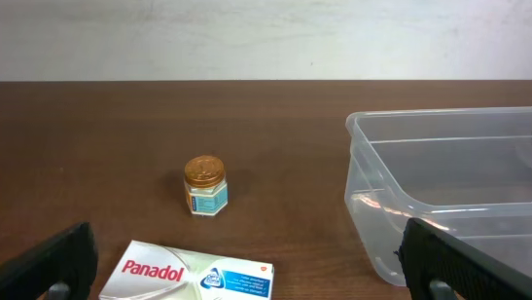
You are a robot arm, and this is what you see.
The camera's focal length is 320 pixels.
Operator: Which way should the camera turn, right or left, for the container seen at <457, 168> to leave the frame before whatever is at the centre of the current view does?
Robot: Left.
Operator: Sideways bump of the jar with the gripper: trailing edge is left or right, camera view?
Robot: Right.
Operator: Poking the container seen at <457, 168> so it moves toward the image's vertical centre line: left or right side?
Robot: Right.
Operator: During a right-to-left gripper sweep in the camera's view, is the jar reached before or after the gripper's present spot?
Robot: After.
